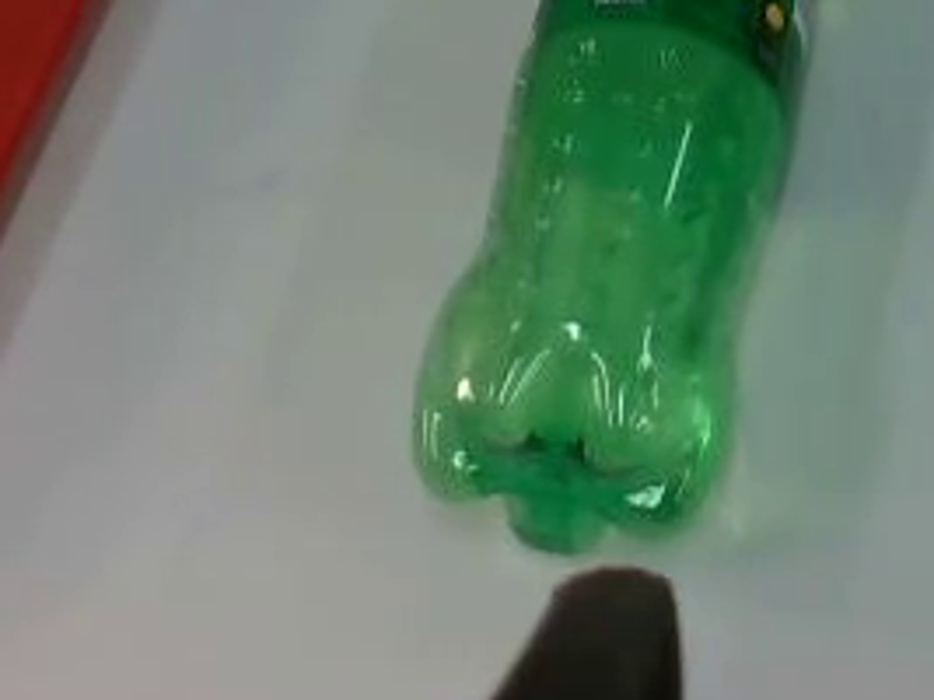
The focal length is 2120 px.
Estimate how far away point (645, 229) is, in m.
0.431
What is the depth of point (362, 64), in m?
0.524
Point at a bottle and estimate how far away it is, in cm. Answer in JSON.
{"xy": [578, 390], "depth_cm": 41.0}
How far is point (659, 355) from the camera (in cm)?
42.1
